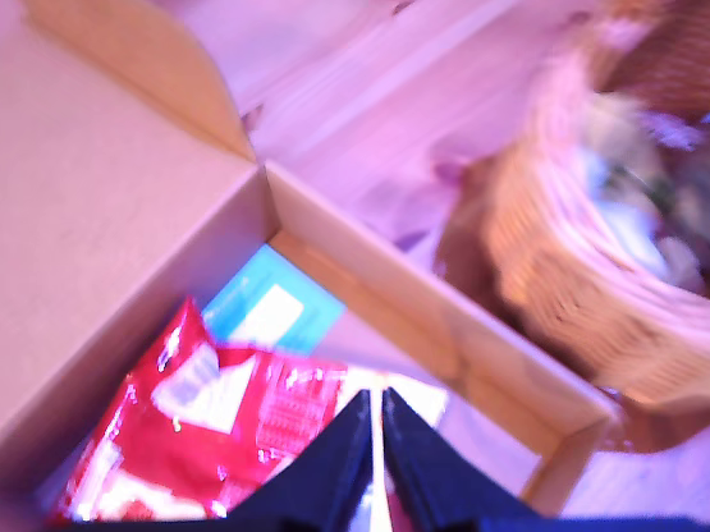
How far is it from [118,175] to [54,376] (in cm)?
10.5

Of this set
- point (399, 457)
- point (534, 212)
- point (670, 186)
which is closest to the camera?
point (399, 457)

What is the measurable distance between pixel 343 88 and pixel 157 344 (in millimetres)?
211

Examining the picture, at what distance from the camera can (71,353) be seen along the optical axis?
0.260 m

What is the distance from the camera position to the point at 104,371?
0.282 metres

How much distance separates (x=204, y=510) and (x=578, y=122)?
0.760ft

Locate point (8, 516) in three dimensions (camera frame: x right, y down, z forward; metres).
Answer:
(-0.153, 0.110, 0.253)

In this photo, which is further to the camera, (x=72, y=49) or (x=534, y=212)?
(x=72, y=49)

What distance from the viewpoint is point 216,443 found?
27.3 cm

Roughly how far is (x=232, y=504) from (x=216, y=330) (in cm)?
9.7

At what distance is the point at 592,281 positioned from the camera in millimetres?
220

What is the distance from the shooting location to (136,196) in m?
0.293

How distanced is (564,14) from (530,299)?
0.241 metres

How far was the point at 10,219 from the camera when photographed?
294 mm

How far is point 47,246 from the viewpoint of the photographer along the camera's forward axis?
286 millimetres

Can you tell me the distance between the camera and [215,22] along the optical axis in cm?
42.1

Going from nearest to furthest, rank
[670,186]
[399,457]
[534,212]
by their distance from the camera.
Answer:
[399,457], [534,212], [670,186]

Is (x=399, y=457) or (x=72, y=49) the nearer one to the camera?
(x=399, y=457)

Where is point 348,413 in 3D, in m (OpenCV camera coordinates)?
(-0.001, 0.030, 0.116)

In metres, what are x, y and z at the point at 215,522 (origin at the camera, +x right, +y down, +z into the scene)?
(-0.014, 0.026, 0.058)

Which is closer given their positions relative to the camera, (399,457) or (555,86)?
(399,457)

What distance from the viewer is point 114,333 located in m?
0.274

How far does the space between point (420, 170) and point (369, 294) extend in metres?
0.091
